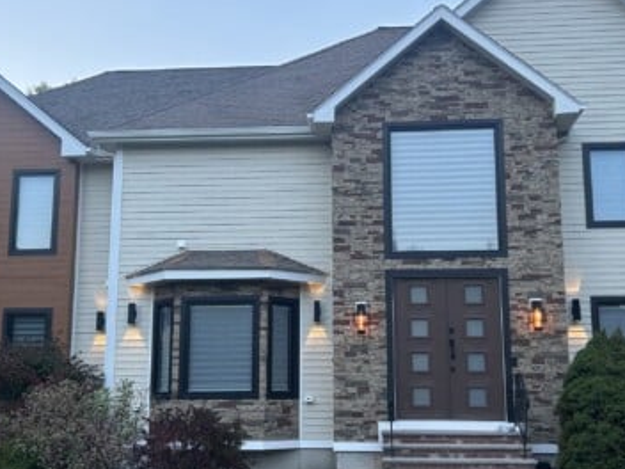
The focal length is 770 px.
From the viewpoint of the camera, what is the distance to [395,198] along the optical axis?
499 inches

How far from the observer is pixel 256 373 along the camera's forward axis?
1233cm

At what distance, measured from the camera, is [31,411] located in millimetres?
10861

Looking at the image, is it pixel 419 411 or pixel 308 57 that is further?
pixel 308 57

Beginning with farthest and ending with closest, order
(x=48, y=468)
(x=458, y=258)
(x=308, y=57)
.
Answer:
(x=308, y=57), (x=458, y=258), (x=48, y=468)

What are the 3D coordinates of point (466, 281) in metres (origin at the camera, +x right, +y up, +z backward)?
(2.46, -0.75, -12.34)

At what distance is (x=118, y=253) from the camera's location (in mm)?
13364

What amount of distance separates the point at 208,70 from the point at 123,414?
10245mm

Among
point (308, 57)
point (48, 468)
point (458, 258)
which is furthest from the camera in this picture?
point (308, 57)

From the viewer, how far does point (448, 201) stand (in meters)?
12.6

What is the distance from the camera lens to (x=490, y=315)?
12162 millimetres

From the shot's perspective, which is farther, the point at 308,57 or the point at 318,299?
the point at 308,57

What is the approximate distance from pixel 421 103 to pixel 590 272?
3989mm

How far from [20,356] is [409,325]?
20.5ft

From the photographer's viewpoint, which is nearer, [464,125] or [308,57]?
[464,125]

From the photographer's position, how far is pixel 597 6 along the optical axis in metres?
13.9

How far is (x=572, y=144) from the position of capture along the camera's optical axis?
13.4 meters

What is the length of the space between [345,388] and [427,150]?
4.10m

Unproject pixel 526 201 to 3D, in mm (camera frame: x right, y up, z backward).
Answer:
(3407, 520, -12320)

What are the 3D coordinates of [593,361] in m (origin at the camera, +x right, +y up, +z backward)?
(3.91, -1.76, -10.69)

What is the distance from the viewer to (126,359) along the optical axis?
42.9 ft

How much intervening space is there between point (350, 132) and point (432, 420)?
482cm

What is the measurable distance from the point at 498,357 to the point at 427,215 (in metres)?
2.52
